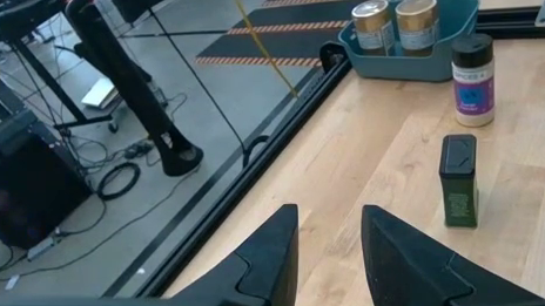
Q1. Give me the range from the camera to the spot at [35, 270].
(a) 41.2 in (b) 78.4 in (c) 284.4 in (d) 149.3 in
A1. b

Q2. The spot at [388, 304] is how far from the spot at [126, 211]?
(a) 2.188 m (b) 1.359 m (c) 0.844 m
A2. a

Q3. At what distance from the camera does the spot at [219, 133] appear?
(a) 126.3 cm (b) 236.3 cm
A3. b

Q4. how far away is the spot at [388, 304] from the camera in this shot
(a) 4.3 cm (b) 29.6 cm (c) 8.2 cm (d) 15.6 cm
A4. c

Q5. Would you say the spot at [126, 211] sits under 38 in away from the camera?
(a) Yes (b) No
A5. b

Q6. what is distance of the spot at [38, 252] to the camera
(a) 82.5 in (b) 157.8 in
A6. a

